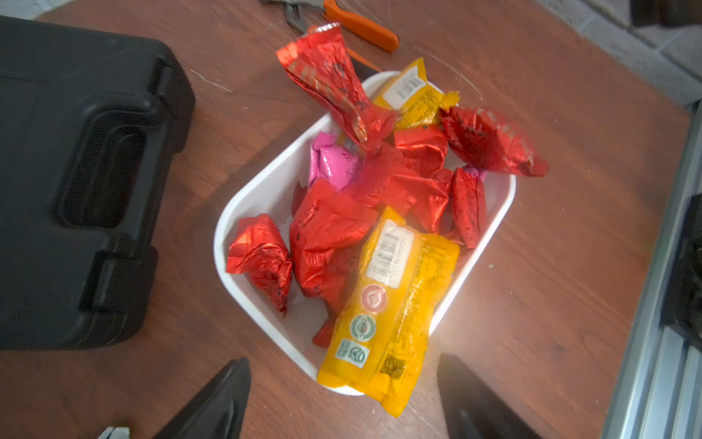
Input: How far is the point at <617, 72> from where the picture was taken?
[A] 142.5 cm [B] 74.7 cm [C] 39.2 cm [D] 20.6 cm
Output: C
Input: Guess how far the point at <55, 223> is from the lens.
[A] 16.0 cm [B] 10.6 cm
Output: A
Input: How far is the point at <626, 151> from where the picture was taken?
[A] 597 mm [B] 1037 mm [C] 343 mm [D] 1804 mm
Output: C
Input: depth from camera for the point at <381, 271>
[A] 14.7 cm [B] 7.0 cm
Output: A
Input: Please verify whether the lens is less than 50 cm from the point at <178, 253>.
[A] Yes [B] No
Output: A
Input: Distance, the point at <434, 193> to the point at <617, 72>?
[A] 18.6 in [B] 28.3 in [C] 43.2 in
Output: A
